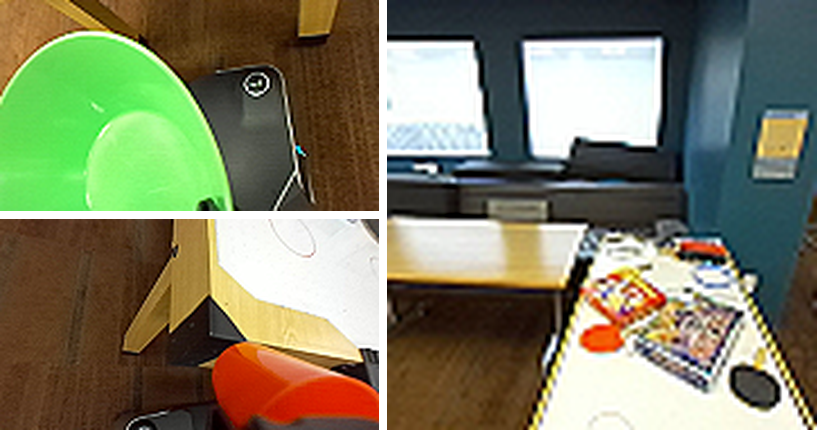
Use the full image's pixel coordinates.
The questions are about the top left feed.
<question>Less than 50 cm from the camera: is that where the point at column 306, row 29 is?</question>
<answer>no</answer>
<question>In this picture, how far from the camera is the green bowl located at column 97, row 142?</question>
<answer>19.4 cm</answer>
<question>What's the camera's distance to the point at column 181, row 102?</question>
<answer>14.1 cm</answer>
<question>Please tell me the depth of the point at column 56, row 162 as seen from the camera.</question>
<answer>19.4 cm</answer>
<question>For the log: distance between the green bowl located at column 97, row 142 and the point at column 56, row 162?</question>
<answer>4.0 cm</answer>
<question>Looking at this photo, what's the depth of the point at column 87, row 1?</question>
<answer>76.3 cm</answer>
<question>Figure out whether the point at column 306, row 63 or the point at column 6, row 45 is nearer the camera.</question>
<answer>the point at column 306, row 63</answer>
